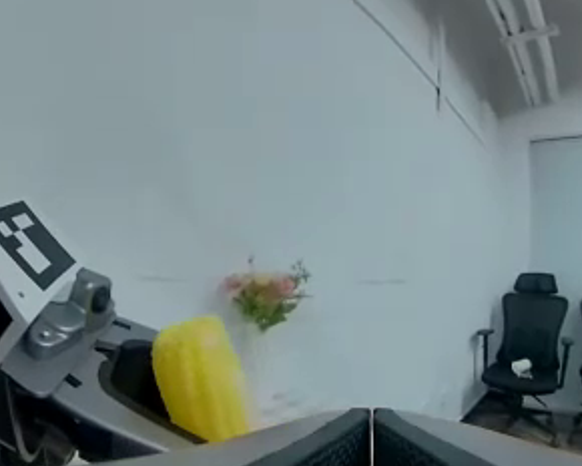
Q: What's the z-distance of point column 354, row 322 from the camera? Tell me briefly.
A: The camera sees point column 354, row 322 at a depth of 0.942 meters.
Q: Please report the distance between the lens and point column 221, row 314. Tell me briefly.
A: From the lens, point column 221, row 314 is about 0.687 meters away.
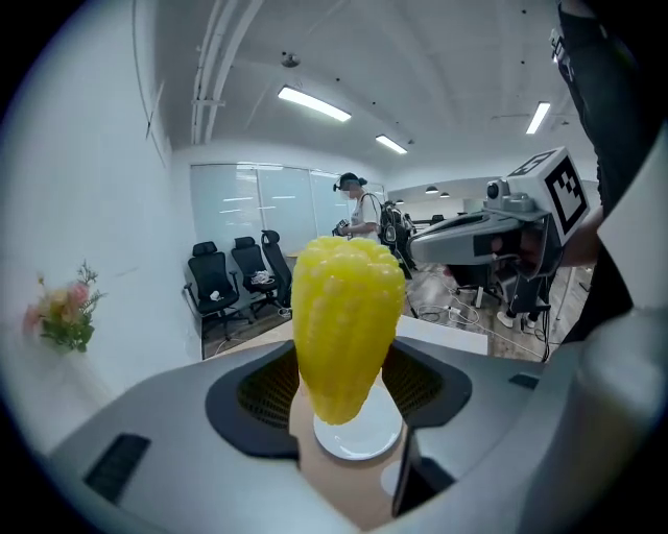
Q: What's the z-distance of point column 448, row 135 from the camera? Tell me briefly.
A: The camera sees point column 448, row 135 at a depth of 2.590 meters.
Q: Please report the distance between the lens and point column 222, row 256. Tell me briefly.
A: From the lens, point column 222, row 256 is about 1.767 meters away.
